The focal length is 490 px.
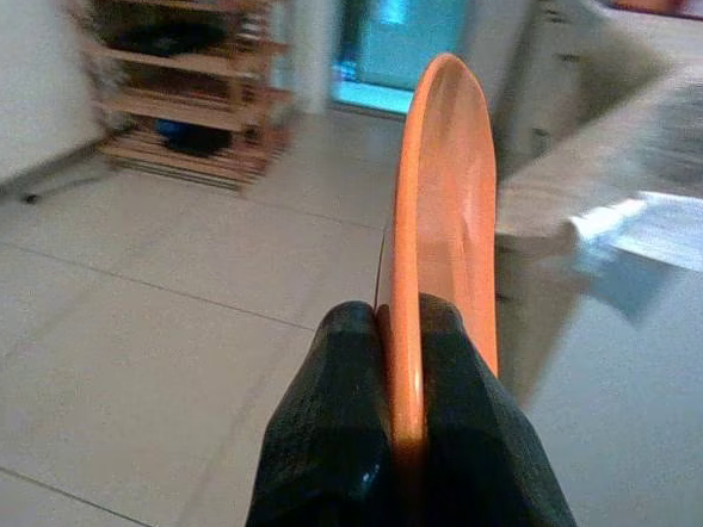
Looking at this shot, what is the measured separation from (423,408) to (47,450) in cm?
102.2

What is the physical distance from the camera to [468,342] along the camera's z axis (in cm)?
7.2

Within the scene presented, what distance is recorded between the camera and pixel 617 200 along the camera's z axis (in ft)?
1.005

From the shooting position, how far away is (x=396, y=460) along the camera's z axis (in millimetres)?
60

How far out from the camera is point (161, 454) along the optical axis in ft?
2.841

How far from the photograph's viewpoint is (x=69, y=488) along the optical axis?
2.646ft

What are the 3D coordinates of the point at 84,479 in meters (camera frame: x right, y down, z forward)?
(-0.465, 0.377, 0.819)

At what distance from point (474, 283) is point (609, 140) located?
16.5 centimetres

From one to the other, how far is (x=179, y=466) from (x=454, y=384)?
3.017 ft

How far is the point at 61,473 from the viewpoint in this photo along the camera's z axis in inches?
32.39

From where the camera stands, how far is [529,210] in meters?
0.317

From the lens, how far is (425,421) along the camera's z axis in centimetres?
6.1

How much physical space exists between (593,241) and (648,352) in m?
0.200

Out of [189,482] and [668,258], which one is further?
[189,482]

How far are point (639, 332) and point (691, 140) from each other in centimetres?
18.8

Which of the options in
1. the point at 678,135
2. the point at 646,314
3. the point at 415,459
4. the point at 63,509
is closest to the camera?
the point at 415,459

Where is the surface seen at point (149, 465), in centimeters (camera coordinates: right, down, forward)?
(-36.2, 36.3, 84.9)

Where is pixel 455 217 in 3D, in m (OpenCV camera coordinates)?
(0.043, -0.019, 0.202)

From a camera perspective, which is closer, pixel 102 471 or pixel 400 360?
pixel 400 360

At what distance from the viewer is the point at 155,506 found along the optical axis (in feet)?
2.612

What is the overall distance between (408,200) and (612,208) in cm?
27.6

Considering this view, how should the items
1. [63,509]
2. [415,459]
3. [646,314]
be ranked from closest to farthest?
[415,459]
[646,314]
[63,509]

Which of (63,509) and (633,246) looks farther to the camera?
(63,509)
